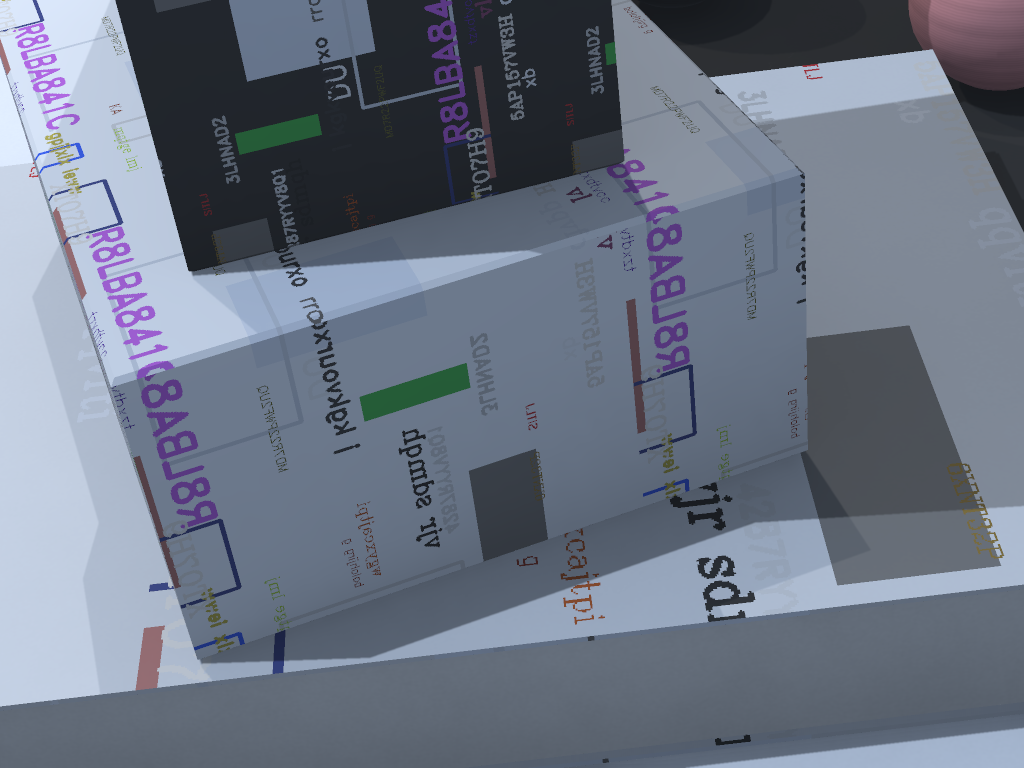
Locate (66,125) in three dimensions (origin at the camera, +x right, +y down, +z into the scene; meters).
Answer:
(-0.072, -0.042, 0.297)

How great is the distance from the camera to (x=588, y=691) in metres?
0.281

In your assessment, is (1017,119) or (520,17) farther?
(1017,119)

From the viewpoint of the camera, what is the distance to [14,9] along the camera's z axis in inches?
13.08

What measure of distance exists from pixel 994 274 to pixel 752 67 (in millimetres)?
140

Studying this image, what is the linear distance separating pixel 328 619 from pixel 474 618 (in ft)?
0.074

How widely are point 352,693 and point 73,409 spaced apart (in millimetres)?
85

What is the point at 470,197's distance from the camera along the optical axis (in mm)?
265

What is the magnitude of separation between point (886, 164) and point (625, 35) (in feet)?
0.273

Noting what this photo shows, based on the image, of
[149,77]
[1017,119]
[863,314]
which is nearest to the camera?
[149,77]

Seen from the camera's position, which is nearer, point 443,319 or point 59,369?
point 443,319

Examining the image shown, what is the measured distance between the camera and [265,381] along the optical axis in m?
0.251

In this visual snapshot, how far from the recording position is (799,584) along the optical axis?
27.5 cm

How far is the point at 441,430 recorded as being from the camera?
26.7 cm

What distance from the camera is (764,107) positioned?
0.382m

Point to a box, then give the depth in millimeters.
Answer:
[423, 339], 256 millimeters

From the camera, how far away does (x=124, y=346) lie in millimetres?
248

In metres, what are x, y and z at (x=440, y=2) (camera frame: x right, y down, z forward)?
(-0.010, -0.051, 0.245)
